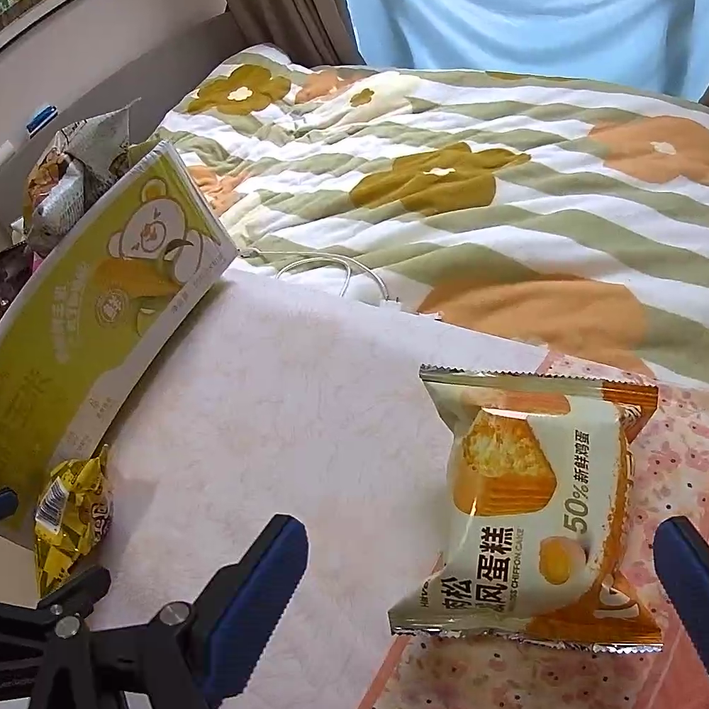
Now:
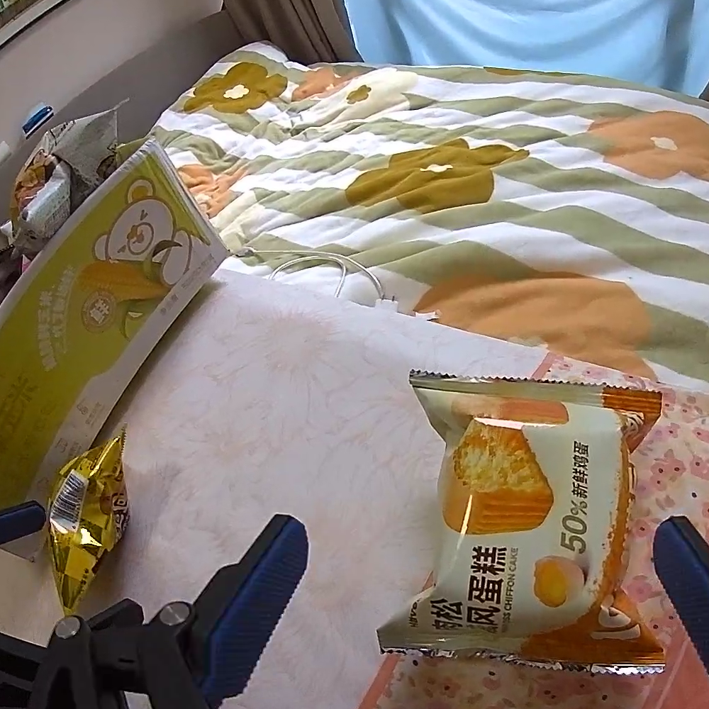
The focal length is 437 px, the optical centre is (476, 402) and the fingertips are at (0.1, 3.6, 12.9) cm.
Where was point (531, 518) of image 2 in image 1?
[536, 501]
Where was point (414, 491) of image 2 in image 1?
[421, 481]
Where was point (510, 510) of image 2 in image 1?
[517, 493]
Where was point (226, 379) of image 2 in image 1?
[237, 376]
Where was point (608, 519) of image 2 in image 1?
[608, 502]
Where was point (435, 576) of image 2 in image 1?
[445, 557]
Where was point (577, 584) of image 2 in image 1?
[579, 563]
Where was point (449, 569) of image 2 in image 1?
[458, 549]
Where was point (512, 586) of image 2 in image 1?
[519, 565]
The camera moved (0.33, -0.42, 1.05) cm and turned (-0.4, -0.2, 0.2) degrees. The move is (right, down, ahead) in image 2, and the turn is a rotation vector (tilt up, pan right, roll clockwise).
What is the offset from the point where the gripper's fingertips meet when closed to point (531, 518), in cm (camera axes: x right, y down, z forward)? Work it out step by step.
Same point in image 1: (536, 501)
Lens distortion: small
With the camera's turn undone = (536, 501) rotated by (0.4, 0.2, -0.2) degrees = (538, 498)
Disparity in y = 498 - 518 = -20 px
Pixels from centre = 498 - 402 = 96 px
Depth = (focal length * move down - pixels from centre * move ahead) / disparity = (437 * (-0.42) - 96 * 1.05) / (-20) = (-183.54 - 100.8) / (-20) = -284.34 / (-20) = 14.2 cm
Right of the camera ≈ 1.9 cm
Down from the camera ≈ 3.9 cm
Offset = (right, down, depth) - fingertips = (1.9, 3.9, 14.2) - (0.1, 3.6, 12.9) = (1.8, 0.3, 1.3) cm
Between the fingers? maybe
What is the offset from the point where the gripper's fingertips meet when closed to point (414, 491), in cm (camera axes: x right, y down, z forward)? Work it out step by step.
Same point in image 1: (421, 481)
Lens distortion: small
With the camera's turn undone = (421, 481) rotated by (0.4, 0.2, -0.2) degrees = (423, 478)
Disparity in y = 478 - 491 = -13 px
Pixels from centre = 478 - 402 = 76 px
Depth = (focal length * move down - pixels from centre * move ahead) / disparity = (437 * (-0.42) - 76 * 1.05) / (-13) = (-183.54 - 79.8) / (-13) = -263.34 / (-13) = 20.3 cm
Right of the camera = (x - centre x) * depth / focal length = (414 - 476) * 20.3 / 437 = -2.9 cm
Down from the camera = (y - centre y) * depth / focal length = (491 - 402) * 20.3 / 437 = 4.1 cm
Offset = (right, down, depth) - fingertips = (-2.9, 4.1, 20.3) - (0.1, 3.6, 12.9) = (-3.0, 0.5, 7.4) cm
Between the fingers? no
